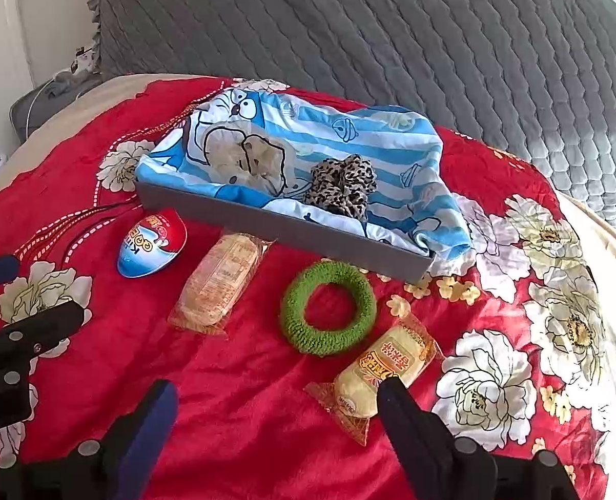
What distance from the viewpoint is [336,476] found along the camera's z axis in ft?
0.517

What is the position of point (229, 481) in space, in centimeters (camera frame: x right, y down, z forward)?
(-4.6, 13.9, 14.8)

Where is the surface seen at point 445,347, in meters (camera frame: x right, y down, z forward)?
(0.110, 0.073, 0.225)

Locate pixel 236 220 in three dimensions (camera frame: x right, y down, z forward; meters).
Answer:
(-0.066, -0.028, 0.288)

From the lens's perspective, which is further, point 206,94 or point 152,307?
point 206,94

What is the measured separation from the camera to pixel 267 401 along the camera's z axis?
0.637ft

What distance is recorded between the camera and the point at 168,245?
0.253 m

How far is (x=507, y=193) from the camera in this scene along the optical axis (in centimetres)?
39.1

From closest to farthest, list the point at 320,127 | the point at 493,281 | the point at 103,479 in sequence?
the point at 103,479, the point at 493,281, the point at 320,127

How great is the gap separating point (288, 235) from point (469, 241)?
0.518 feet

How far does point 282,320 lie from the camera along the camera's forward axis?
22.4 cm

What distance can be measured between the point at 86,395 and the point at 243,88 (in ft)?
1.734

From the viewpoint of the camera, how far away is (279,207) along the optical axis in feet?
0.885

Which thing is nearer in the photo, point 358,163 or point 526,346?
point 526,346

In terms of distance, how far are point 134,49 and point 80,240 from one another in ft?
2.062

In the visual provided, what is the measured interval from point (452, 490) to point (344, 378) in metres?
0.145

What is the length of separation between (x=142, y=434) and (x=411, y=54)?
68.1 cm

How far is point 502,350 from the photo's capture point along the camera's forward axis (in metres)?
0.225

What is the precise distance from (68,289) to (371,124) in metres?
0.400

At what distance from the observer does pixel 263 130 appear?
330mm

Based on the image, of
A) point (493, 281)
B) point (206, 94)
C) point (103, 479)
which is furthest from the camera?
point (206, 94)

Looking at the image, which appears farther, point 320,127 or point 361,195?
point 320,127

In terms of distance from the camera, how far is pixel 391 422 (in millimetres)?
85
